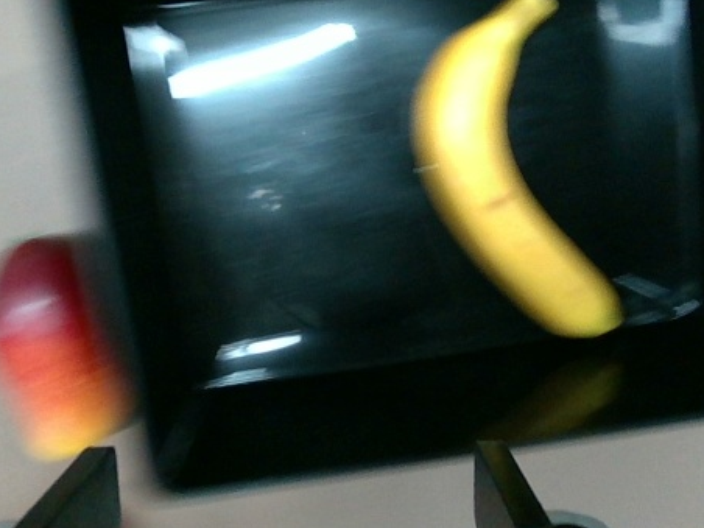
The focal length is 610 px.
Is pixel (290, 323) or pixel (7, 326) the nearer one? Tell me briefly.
Going with pixel (7, 326).

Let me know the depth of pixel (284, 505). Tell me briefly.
The depth is 386 millimetres.

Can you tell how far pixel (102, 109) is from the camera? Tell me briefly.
Pixel (102, 109) sits about 254 millimetres away.

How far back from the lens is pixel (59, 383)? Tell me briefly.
Close to 304 millimetres.

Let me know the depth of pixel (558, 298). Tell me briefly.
Roughly 333 millimetres.

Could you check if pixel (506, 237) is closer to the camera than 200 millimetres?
no

